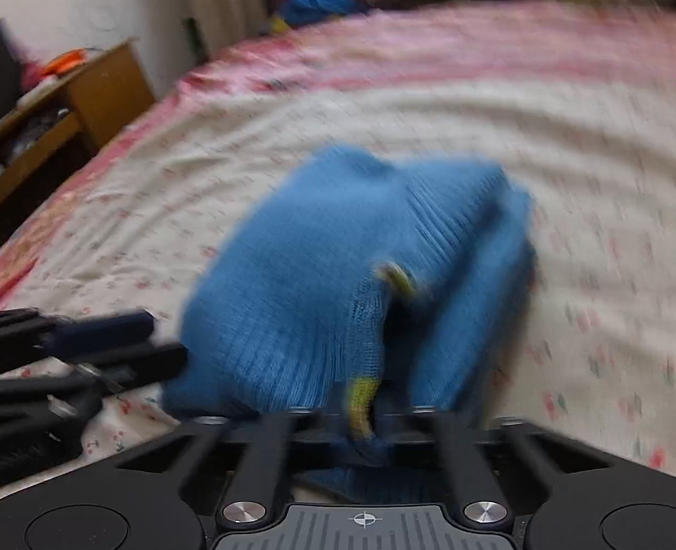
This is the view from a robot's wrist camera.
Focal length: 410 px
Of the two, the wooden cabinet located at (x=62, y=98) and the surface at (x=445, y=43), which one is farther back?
the wooden cabinet located at (x=62, y=98)
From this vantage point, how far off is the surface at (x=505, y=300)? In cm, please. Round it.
around 20 cm
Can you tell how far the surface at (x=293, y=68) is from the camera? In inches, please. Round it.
around 29 in
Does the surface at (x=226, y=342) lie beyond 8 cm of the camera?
yes
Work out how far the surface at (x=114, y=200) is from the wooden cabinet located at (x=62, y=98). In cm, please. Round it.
around 96 cm
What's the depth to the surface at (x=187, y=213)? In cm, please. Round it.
around 41 cm
